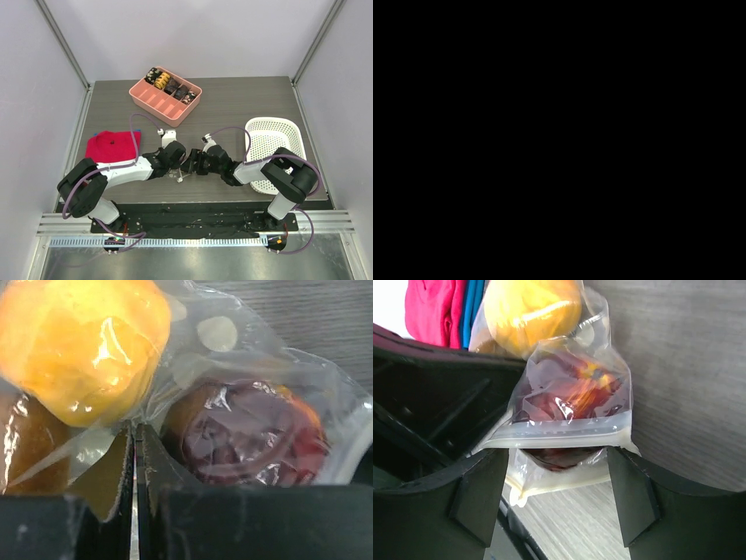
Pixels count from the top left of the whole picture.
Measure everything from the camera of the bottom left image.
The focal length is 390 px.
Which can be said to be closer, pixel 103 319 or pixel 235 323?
pixel 103 319

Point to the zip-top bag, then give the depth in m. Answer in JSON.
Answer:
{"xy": [257, 343], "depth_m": 0.182}

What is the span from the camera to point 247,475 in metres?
0.13

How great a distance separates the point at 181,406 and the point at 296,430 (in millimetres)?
42

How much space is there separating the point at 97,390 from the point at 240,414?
0.05 m

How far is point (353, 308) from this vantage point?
19.4cm

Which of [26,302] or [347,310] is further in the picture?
[347,310]

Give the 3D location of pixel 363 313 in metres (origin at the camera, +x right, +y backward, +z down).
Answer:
(0.087, -0.196, -0.053)

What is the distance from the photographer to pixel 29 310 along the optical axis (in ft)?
0.37

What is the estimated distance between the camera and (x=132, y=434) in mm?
140

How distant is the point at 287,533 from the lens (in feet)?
0.11

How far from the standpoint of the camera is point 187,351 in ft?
0.54

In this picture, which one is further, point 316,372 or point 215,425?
point 316,372

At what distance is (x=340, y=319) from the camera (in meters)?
0.19

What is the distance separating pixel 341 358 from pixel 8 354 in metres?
0.16

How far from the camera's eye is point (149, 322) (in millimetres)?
124

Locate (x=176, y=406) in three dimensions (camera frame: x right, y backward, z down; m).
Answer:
(-0.004, -0.151, -0.006)
